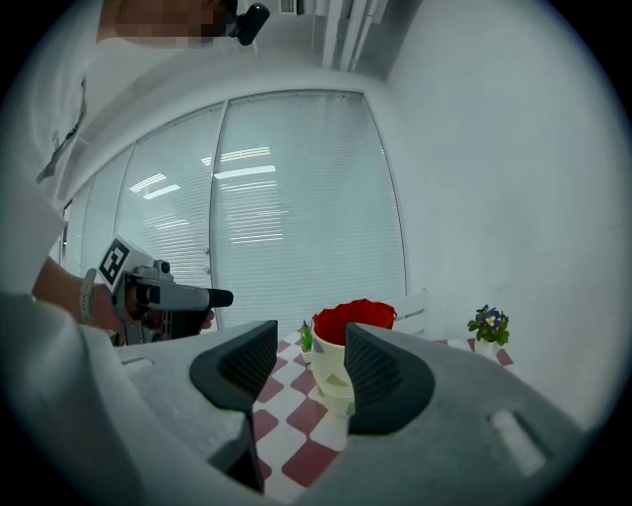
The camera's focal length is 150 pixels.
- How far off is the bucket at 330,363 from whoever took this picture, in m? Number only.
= 0.237
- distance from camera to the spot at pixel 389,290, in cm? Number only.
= 79.0
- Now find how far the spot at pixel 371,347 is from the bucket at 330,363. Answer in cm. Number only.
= 22.8
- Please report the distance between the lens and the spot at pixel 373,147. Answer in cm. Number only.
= 83.2
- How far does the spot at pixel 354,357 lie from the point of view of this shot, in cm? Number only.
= 8.3
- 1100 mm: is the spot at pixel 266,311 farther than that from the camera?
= no
